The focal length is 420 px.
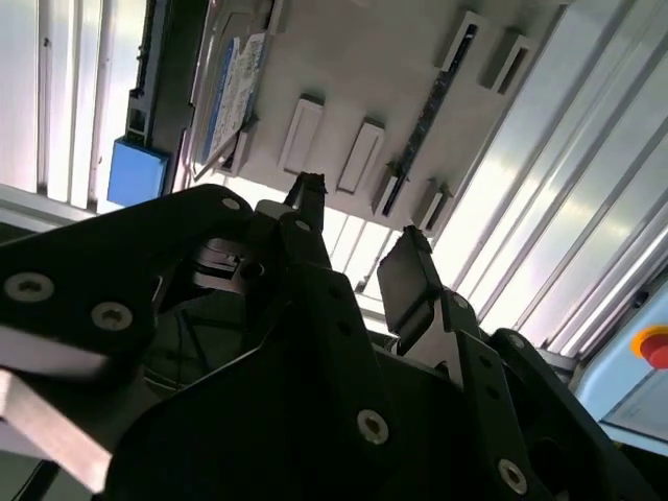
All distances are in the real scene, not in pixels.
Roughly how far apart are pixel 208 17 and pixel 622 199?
0.340m

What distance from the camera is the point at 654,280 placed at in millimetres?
360

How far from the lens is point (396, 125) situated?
0.979 feet

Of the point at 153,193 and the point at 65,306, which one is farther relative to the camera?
the point at 153,193

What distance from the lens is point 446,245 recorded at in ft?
1.166

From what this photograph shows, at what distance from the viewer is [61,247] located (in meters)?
0.070

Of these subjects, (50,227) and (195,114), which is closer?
(195,114)

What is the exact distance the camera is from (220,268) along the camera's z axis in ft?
0.351

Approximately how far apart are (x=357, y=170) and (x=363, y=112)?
4.1 cm

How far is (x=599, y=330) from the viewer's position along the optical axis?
0.396m

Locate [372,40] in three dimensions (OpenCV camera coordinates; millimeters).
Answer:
(26, -137, 271)

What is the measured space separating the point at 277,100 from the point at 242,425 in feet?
0.855

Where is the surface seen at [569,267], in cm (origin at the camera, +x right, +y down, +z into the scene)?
(21.0, 1.7, 36.3)

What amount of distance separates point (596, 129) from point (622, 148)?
0.090 ft

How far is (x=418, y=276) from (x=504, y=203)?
0.774 feet

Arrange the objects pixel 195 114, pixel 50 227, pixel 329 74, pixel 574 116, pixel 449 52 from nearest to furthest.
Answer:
pixel 195 114 → pixel 449 52 → pixel 329 74 → pixel 574 116 → pixel 50 227

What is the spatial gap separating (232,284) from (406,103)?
22.8 centimetres

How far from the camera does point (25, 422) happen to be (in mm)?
61

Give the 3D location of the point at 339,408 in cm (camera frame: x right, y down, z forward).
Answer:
(0.1, 2.4, 6.2)

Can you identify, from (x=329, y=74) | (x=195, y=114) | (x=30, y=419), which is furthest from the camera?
(x=329, y=74)

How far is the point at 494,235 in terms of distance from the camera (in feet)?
1.149

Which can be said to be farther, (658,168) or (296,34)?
(658,168)

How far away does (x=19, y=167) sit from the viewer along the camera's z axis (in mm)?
325
